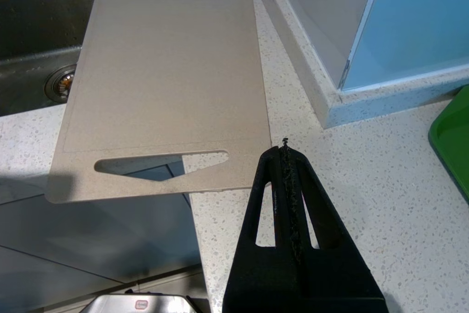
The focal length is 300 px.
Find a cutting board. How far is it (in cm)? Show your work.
Location: (168, 97)
Opposite edges: (68, 102), (263, 87)
Size in pixels = √((263 - 68)² + (102 - 87)²) = 196 px
Actual size ≈ 24.4 cm
Distance = focal length × actual size / size in pixels = 300 × 24.4 / 196 = 37.3 cm
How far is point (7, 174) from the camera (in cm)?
33.3
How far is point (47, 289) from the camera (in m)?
0.765
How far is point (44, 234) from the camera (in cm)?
46.2
